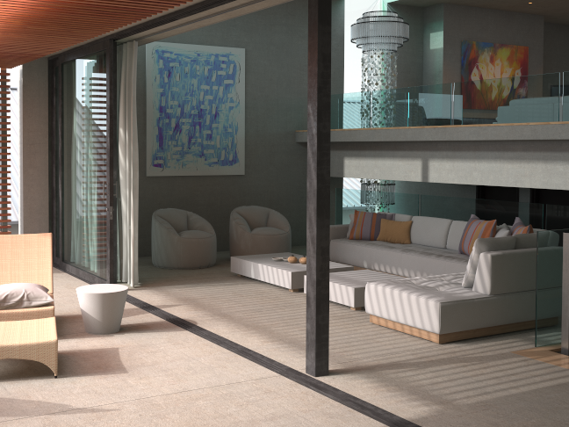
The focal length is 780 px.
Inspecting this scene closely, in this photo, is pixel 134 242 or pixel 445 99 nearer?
pixel 134 242

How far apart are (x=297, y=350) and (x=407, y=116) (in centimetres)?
551

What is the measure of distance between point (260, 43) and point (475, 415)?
8.79 m

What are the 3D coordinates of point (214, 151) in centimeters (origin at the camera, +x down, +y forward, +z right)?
(-99, 1230, -111)

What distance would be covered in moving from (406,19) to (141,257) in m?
6.65

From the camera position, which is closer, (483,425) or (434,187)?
(483,425)

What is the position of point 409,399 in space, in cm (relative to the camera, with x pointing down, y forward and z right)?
(123, 528, 83)

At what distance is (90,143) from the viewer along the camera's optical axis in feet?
30.9

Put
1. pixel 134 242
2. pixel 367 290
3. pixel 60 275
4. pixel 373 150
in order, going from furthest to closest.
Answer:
pixel 373 150 → pixel 60 275 → pixel 134 242 → pixel 367 290

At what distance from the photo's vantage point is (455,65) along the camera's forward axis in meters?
14.3

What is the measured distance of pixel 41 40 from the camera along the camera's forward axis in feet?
25.7

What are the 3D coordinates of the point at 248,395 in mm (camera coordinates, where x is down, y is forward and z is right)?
(1237, 5341, -251)

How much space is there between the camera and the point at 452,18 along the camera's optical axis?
14.2m

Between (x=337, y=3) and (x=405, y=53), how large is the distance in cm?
172

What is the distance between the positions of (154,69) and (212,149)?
1.56m

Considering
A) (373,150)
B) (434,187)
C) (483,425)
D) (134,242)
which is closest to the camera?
(483,425)

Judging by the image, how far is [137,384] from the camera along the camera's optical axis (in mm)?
5538

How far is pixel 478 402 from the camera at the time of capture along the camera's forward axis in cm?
524

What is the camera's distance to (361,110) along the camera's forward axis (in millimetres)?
11970

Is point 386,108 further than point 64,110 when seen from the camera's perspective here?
Yes

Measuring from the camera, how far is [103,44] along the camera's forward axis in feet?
29.0

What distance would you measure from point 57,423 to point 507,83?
698 centimetres

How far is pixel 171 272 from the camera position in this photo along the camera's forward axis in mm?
10338
